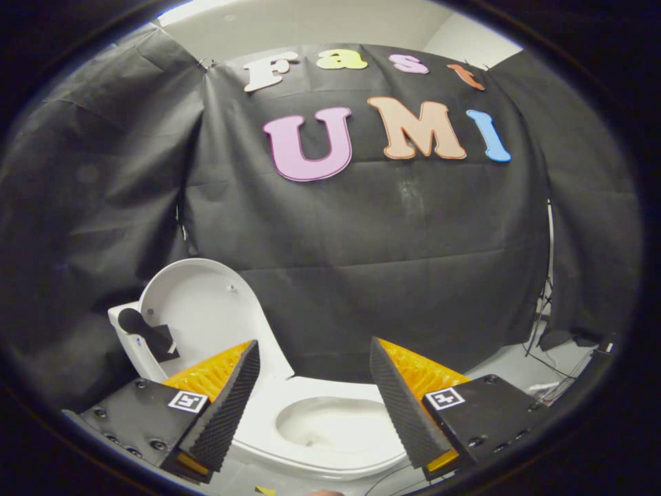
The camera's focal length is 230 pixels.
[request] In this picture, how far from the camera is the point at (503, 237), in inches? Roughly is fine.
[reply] 25 in
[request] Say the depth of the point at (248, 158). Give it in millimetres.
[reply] 710 mm
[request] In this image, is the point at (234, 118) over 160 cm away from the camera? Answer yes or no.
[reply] No
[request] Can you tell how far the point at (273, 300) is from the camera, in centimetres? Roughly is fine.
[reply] 73 cm
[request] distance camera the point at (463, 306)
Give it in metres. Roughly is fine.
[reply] 0.67 m
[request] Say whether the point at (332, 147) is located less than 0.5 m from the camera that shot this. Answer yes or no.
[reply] No
